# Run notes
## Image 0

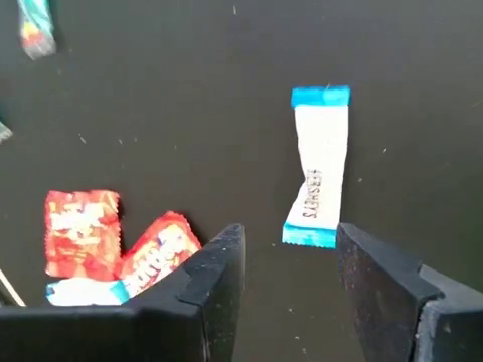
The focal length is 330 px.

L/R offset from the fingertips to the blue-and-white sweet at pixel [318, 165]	2.1 centimetres to the right
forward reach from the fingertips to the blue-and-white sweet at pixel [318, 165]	8.4 centimetres
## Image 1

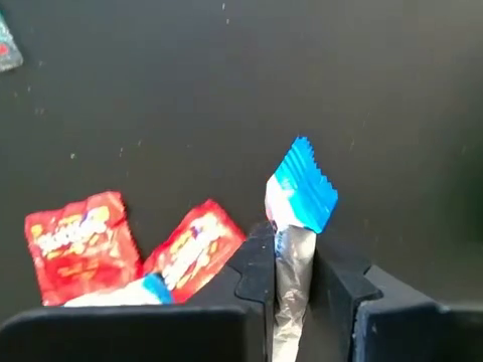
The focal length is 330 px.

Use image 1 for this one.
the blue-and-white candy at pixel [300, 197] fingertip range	2.9 centimetres
